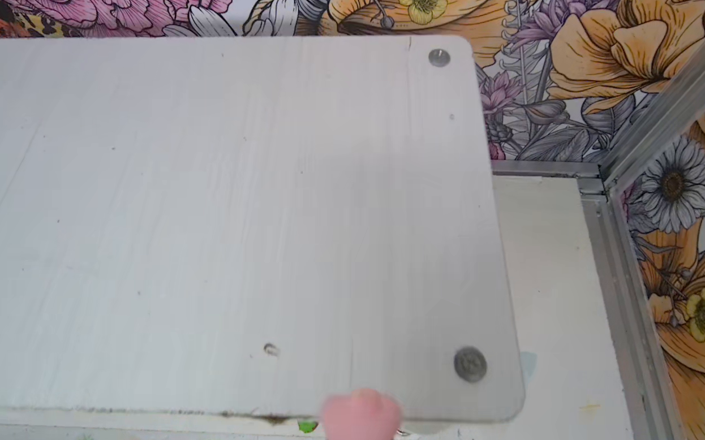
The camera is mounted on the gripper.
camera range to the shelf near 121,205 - 184 millimetres
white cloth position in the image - Not in frame
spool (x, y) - Not in the image
